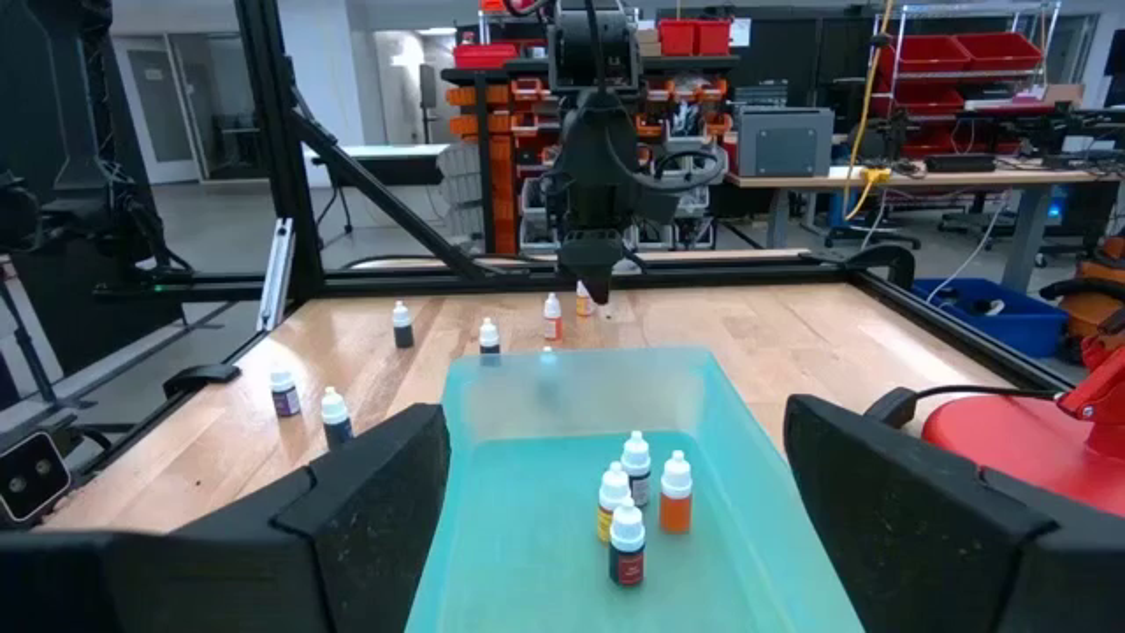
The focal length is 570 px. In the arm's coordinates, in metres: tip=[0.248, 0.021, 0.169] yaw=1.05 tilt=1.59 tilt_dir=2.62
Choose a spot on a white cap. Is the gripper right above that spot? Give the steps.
White cap: pixel (626, 528)
Where the gripper would land: below the picture
Error right in the picture ≈ 0.015 m
Error up in the picture ≈ 0.137 m
Picture right, in the arm's axes = (cos(yaw), sin(yaw)) = (cos(1.05), sin(1.05)) = (0.498, 0.867)
Picture up, in the arm's axes = (-sin(yaw), cos(yaw)) = (-0.867, 0.498)
Move = error right × picture right + error up × picture up = 0.015 × (0.498, 0.867) + 0.137 × (-0.867, 0.498) = (-0.111, 0.081) m
Goal = tip + move = (0.248, 0.021) + (-0.111, 0.081) = (0.137, 0.102) m
Distance to move = √((-0.111)² + 0.081²) = 0.137 m
Lined up (within 0.02 m)? 0.137 ≥ 0.02, so no
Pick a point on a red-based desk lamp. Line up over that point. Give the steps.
Red-based desk lamp: pixel (1045, 436)
Where the gripper would land: below the picture
Error right in the picture ≈ 0.285 m
Error up in the picture ≈ 0.212 m
Picture right, in the arm's axes = (cos(yaw), sin(yaw)) = (cos(1.05), sin(1.05)) = (0.498, 0.867)
Picture up, in the arm's axes = (-sin(yaw), cos(yaw)) = (-0.867, 0.498)
Move = error right × picture right + error up × picture up = 0.285 × (0.498, 0.867) + 0.212 × (-0.867, 0.498) = (-0.042, 0.353) m
Goal = tip + move = (0.248, 0.021) + (-0.042, 0.353) = (0.206, 0.374) m
Distance to move = √((-0.042)² + 0.353²) = 0.355 m
Lined up before moving (within 0.02 m)? 0.355 ≥ 0.02, so no
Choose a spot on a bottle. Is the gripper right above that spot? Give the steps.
Bottle: pixel (677, 468)
Where the gripper would land: below the picture
Error right in the picture ≈ 0.048 m
Error up in the picture ≈ 0.178 m
Picture right, in the arm's axes = (cos(yaw), sin(yaw)) = (cos(1.05), sin(1.05)) = (0.498, 0.867)
Picture up, in the arm's axes = (-sin(yaw), cos(yaw)) = (-0.867, 0.498)
Move = error right × picture right + error up × picture up = 0.048 × (0.498, 0.867) + 0.178 × (-0.867, 0.498) = (-0.130, 0.130) m
Goal = tip + move = (0.248, 0.021) + (-0.130, 0.130) = (0.118, 0.151) m
Distance to move = √((-0.130)² + 0.130²) = 0.184 m
Lined up (within 0.02 m)? 0.184 ≥ 0.02, so no
